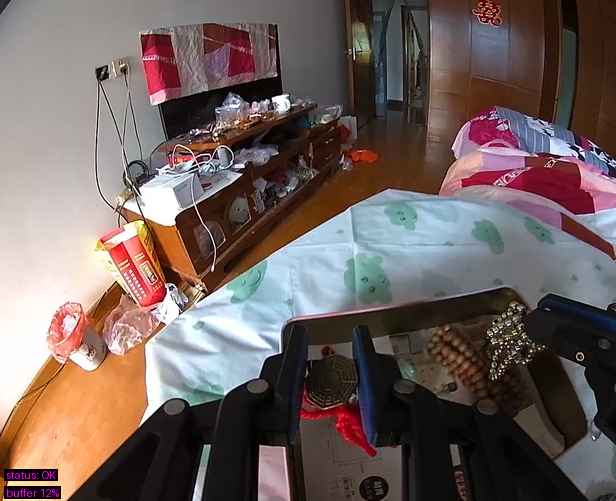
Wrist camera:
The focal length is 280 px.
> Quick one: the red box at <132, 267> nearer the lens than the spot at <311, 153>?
Yes.
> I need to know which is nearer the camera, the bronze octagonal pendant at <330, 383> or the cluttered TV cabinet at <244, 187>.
The bronze octagonal pendant.
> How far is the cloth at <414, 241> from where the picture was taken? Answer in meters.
Roughly 0.308 m.
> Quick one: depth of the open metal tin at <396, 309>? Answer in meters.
Roughly 0.192 m.
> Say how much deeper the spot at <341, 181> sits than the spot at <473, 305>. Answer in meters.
Roughly 1.672 m.
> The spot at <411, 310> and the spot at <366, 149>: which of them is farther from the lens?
The spot at <366, 149>.
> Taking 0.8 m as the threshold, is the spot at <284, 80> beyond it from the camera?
Yes.
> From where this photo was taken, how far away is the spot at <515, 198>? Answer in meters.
Roughly 0.452 m.
